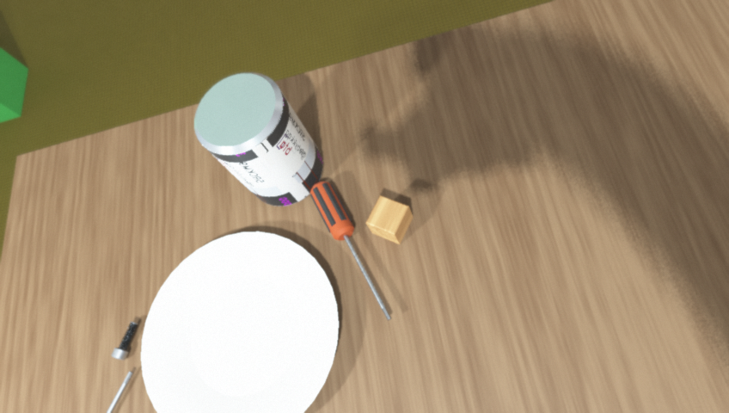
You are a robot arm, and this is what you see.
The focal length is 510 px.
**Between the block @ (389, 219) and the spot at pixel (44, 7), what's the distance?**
215.0 centimetres

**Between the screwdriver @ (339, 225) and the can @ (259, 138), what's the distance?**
10.3 centimetres

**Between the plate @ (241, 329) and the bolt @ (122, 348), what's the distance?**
11.1 centimetres

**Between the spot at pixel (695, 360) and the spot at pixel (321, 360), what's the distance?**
26.7 centimetres

